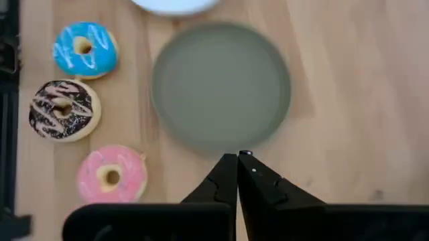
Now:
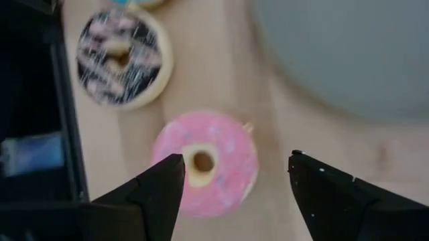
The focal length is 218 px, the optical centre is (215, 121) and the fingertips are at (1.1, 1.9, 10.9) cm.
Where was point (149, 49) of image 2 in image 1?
[85, 106]
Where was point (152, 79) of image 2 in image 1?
[85, 124]
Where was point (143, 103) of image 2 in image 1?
[76, 138]
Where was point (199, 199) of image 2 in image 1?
[106, 199]
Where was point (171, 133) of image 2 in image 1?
[93, 158]
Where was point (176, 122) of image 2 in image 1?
[97, 151]
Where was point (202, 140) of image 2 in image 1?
[113, 162]
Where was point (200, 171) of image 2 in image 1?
[110, 183]
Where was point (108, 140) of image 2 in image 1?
[44, 163]
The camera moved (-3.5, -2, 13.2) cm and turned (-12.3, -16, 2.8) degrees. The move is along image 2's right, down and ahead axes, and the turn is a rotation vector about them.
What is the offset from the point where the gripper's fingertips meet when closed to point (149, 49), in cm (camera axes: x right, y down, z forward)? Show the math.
Match in image 1: (85, 106)
Lens distortion: small
With the camera's turn undone = (85, 106) rotated by (12.3, 16, -2.8) degrees = (153, 66)
Disparity in y = 66 - 49 = 17 px
Pixels from centre = 66 - 121 = -55 px
Depth = (focal length * move down - pixels from centre * move ahead) / disparity = (218 * (-2) - (-55) * 13.2) / 17 = (-436 - (-726)) / 17 = 290 / 17 = 17.1 cm
Right of the camera = (x - centre x) * depth / focal length = (149 - 215) * 17.1 / 218 = -5.2 cm
Down from the camera = (y - centre y) * depth / focal length = (49 - 121) * 17.1 / 218 = -5.6 cm
From the fingertips = (right, down, depth) - fingertips = (-5.2, -5.6, 17.1) - (1.1, 1.9, 10.9) = (-6.3, -7.5, 6.2) cm
Between the fingers? no
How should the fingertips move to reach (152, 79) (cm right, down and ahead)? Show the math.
Match in image 1: (85, 124)
Lens distortion: small
With the camera's turn undone = (85, 124) rotated by (12.3, 16, -2.8) degrees = (155, 83)
Disparity in y = 83 - 79 = 4 px, too small to triangulate
Estimated depth ≈ 16.5 cm
Right of the camera = (x - centre x) * depth / focal length = (152 - 215) * 16.5 / 218 = -4.8 cm
Down from the camera = (y - centre y) * depth / focal length = (79 - 121) * 16.5 / 218 = -3.2 cm
From the fingertips = (right, down, depth) - fingertips = (-4.8, -3.2, 16.5) - (1.1, 1.9, 10.9) = (-5.9, -5.1, 5.6) cm
Between the fingers? no
